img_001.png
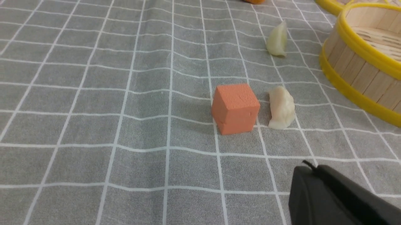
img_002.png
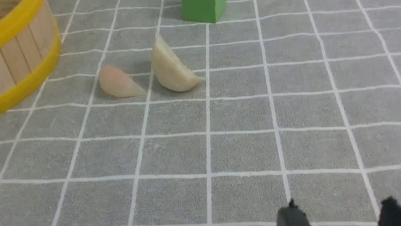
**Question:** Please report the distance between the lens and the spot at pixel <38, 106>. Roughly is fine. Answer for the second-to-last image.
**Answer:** I'd say 29 centimetres.

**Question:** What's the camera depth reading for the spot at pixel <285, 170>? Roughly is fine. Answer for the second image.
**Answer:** Approximately 29 centimetres.

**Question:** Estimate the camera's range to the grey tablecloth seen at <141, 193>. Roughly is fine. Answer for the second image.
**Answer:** Maybe 28 centimetres.

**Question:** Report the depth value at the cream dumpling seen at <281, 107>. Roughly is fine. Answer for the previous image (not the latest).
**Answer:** The cream dumpling seen at <281, 107> sits about 32 centimetres away.

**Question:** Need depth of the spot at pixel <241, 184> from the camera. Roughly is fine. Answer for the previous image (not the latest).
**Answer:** Close to 25 centimetres.

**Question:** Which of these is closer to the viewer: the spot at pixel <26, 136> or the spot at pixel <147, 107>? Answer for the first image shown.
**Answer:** Looks like the spot at pixel <26, 136>.

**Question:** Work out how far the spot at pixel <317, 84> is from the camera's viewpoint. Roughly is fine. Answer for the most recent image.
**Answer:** 35 centimetres or so.

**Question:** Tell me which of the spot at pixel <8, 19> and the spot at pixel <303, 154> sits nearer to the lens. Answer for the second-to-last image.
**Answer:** The spot at pixel <303, 154> is closer.

